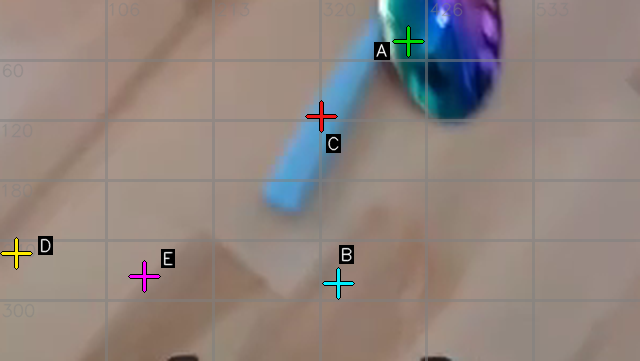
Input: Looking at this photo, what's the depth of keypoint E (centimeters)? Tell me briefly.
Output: Roughly 24.5 cm.
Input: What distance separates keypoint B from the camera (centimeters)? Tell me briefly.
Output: 24.6 cm.
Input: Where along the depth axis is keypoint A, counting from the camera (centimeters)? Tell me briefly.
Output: Close to 26.2 cm.
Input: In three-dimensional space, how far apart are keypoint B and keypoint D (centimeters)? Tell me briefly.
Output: 12.0 cm
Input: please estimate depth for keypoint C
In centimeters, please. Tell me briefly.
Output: Around 26.2 cm.
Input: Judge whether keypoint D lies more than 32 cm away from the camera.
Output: No
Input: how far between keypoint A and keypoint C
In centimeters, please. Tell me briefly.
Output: My estimate is 4.1 cm.
